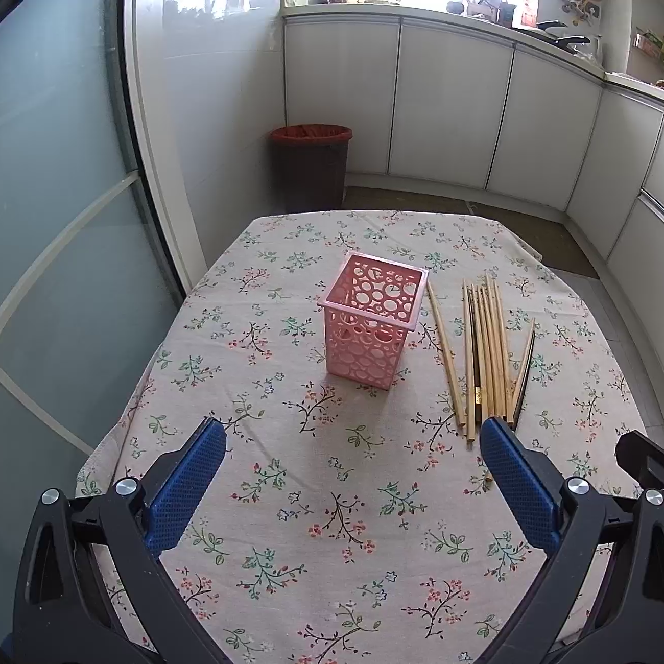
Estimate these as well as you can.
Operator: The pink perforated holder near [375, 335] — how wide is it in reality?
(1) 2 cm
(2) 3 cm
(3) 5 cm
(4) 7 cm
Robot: 4
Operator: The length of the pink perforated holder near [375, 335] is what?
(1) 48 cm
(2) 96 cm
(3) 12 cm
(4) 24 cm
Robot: 3
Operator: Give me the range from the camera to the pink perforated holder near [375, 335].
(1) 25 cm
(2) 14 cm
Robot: 1
